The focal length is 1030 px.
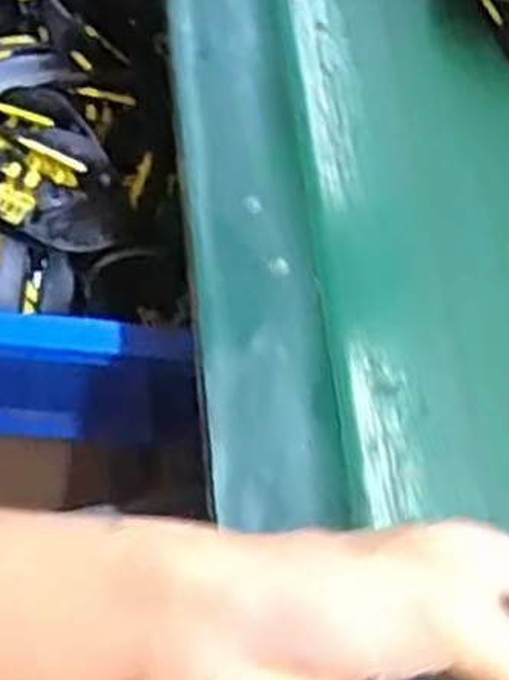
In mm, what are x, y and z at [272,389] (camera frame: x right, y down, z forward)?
(7, 18, 402)

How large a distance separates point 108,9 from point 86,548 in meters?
0.576

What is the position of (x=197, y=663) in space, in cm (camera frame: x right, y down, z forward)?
(-1.7, 9.1, 30.0)

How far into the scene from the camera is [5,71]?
71.9cm

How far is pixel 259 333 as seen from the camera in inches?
16.23

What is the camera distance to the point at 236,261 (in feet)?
1.397

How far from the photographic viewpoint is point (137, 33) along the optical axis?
0.782 meters

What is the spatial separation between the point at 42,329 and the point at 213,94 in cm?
19.0

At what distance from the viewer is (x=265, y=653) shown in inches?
11.53

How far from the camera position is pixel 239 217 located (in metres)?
0.435

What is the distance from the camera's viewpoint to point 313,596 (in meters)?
0.290

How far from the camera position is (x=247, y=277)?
1.391 ft

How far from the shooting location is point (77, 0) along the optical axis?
2.585ft

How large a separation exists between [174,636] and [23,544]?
5.2 cm

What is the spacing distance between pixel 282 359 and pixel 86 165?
284 mm

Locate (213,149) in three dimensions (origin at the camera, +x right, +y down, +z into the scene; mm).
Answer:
(-18, -84, 448)
